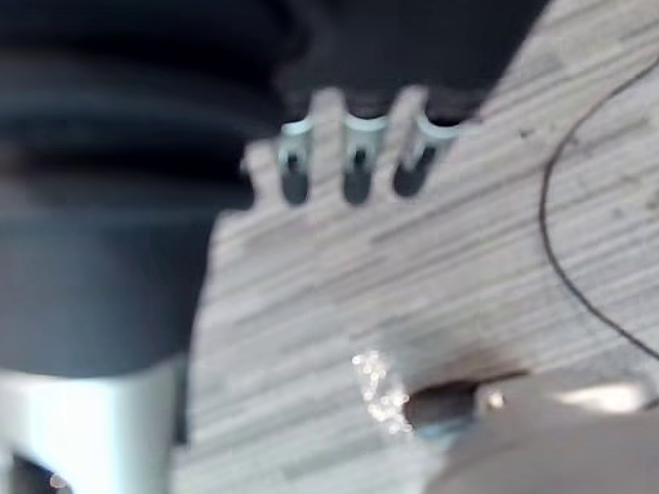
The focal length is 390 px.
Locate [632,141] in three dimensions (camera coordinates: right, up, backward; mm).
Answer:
(442, 153, -611)

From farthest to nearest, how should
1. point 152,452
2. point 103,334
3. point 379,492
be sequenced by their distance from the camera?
point 379,492, point 152,452, point 103,334

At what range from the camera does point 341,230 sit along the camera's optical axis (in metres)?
0.650

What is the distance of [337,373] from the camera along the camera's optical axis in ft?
1.953

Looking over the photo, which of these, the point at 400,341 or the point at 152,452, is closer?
the point at 152,452

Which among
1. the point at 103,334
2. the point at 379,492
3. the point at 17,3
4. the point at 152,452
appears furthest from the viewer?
the point at 379,492

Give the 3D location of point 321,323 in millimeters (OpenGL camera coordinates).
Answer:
(-13, -123, -618)

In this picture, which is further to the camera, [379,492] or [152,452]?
[379,492]

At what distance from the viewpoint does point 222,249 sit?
0.676 m

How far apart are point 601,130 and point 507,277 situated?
0.260 metres

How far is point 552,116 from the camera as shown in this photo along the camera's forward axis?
0.634m

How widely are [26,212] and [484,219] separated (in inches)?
25.05

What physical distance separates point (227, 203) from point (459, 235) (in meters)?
0.602

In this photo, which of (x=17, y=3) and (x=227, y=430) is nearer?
(x=17, y=3)

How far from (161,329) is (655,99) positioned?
0.777 m

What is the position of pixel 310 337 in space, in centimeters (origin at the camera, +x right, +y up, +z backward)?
(-3.1, -14.6, -61.5)

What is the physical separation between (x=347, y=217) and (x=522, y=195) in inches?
10.46

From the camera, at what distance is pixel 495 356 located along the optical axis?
1.860 ft

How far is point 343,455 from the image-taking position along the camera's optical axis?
1.861ft

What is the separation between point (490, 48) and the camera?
0.066m

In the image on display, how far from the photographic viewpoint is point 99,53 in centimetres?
3.7

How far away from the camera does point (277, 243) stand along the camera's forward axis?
2.176 feet

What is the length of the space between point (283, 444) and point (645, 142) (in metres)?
0.703
